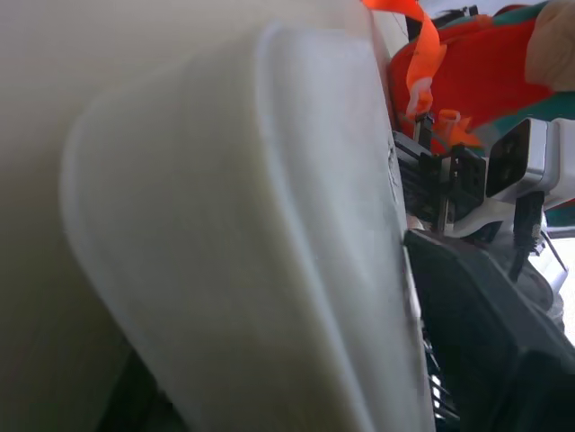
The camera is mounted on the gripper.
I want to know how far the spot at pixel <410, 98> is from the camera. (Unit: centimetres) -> The estimated depth of the spot at pixel <410, 98> from the camera is 32.0 centimetres.
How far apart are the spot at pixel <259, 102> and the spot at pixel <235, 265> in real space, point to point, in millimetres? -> The spot at pixel <259, 102> and the spot at pixel <235, 265> sit about 28 millimetres from each other.
